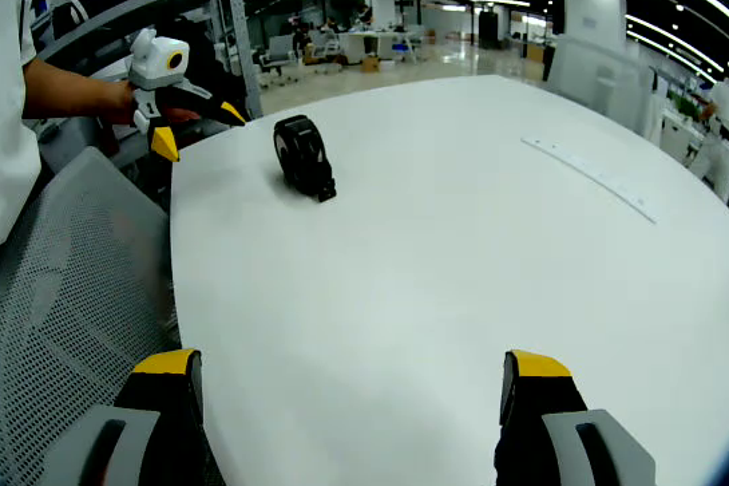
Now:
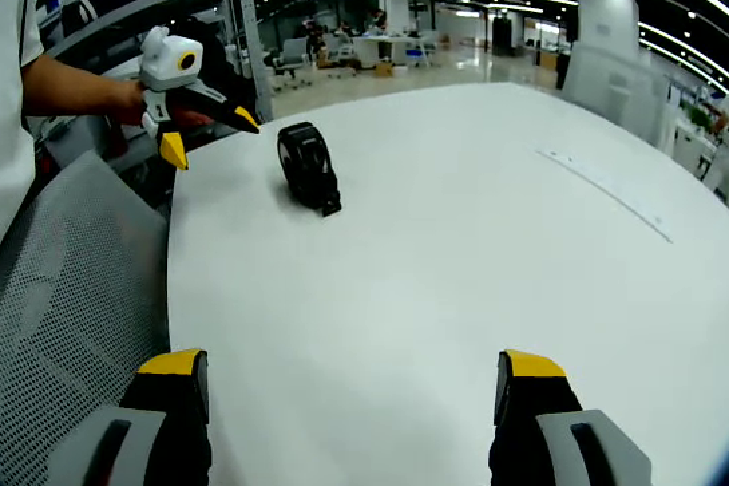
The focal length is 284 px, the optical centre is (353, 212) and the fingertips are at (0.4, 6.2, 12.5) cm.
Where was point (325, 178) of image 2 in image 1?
[321, 167]
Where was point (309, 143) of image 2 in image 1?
[305, 134]
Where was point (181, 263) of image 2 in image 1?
[179, 256]
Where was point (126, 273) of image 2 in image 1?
[131, 266]
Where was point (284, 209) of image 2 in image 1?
[280, 199]
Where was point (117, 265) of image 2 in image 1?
[122, 256]
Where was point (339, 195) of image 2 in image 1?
[334, 182]
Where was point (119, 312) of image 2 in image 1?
[127, 303]
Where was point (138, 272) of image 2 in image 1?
[141, 265]
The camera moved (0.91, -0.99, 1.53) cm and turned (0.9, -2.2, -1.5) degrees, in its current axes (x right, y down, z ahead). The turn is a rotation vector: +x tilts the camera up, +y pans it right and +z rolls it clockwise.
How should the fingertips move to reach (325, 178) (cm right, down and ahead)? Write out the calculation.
Match in image 1: (321, 167)
Lens distortion: small
Without the rotation = (321, 167) rotated by (-0.9, 2.2, 1.5) degrees = (333, 171)
Disparity in x = 333 − 325 = 8 px, too small to triangulate
Depth by eye ≈ 31.8 cm
Right of the camera = (x − centre x) × depth ÷ focal length = (325 − 353) × 31.8 ÷ 284 = -3.1 cm
Down from the camera = (y − centre y) × depth ÷ focal length = (178 − 212) × 31.8 ÷ 284 = -3.8 cm
Offset = (right, down, depth) − fingertips = (-3.1, -3.8, 31.8) − (0.4, 6.2, 12.5) = (-3.5, -10.0, 19.3) cm
Between the fingers? no
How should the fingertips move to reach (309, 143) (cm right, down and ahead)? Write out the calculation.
Match in image 1: (305, 134)
Lens distortion: small
Without the rotation = (305, 134) rotated by (-0.9, 2.2, 1.5) degrees = (318, 138)
Disparity in x = 318 − 309 = 9 px, too small to triangulate
Depth by eye ≈ 31.1 cm
Right of the camera ≈ -4.9 cm
Down from the camera ≈ -7.7 cm
Offset = (right, down, depth) − fingertips = (-4.9, -7.7, 31.1) − (0.4, 6.2, 12.5) = (-5.3, -13.9, 18.6) cm
Between the fingers? no
